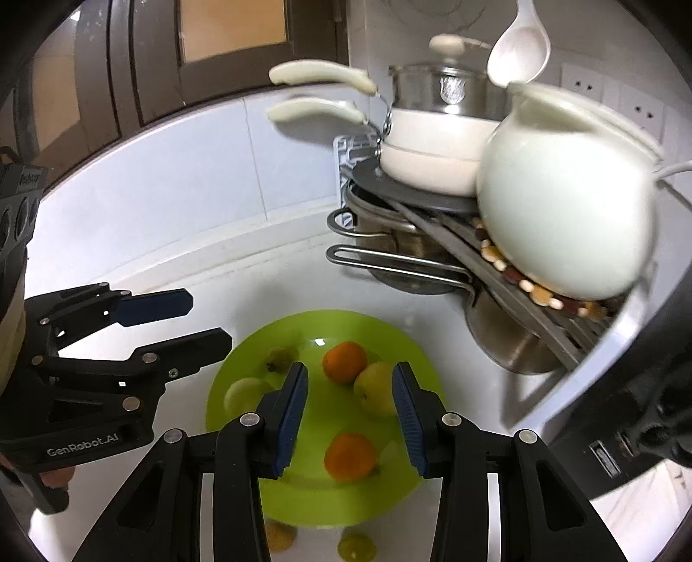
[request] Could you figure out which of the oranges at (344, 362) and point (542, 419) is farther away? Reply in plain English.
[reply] Ranking the oranges at (344, 362) and point (542, 419) by depth, the farther comes out as the oranges at (344, 362).
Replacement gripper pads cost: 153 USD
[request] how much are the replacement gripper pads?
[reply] 153 USD
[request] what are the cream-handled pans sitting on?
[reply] A dark metal rack
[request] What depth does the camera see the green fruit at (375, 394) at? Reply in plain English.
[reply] In this image, the depth of the green fruit at (375, 394) is roughly 20.2 cm.
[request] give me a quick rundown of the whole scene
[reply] A kitchen counter with a green plate of fruit in front of a black two-jaw gripper, and a second gripper on the left marked GenRobot.AI. Behind the plate, a rack holds cream pans and a big pale pot, with metal cookware underneath. There's a tiled wall and a brown-framed window or cabinet at the back.
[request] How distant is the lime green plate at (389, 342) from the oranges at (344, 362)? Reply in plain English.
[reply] From the oranges at (344, 362) to the lime green plate at (389, 342) it is 6.2 cm.
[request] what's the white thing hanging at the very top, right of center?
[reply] A spoon or ladle
